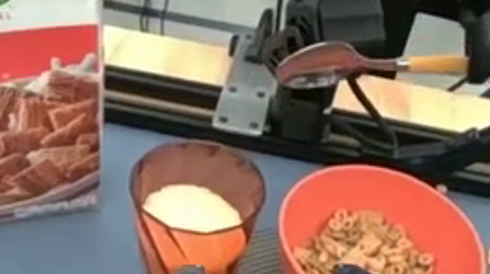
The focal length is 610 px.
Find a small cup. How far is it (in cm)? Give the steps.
Location: (185, 163)
Endpoints: (133, 199), (246, 242)
Apparent size = sqrt((246 - 133)^2 + (242 - 199)^2) = 121 px
True size ≈ 8.2 cm
Distance from the camera = focal length * true size / apparent size = 610 * 8.2 / 121 = 41.3 cm
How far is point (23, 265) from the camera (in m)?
0.473
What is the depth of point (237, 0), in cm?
241.6
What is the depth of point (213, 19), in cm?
230.2
